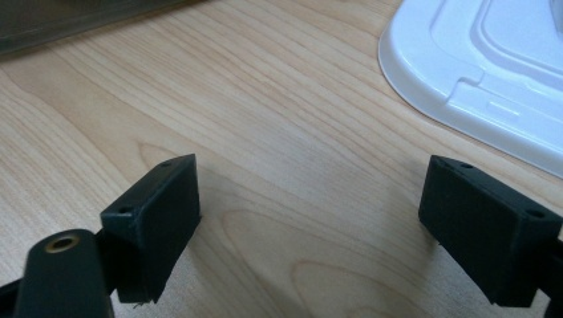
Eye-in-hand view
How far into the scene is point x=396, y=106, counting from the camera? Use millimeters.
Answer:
~123 millimeters
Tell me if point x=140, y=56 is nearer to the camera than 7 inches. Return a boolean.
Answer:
true
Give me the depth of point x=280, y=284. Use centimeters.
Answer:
~9.1 centimeters
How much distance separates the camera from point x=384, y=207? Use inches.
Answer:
~4.0 inches
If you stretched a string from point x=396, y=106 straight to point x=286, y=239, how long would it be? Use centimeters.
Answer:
~7.4 centimeters
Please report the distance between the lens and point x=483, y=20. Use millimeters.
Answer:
~134 millimeters
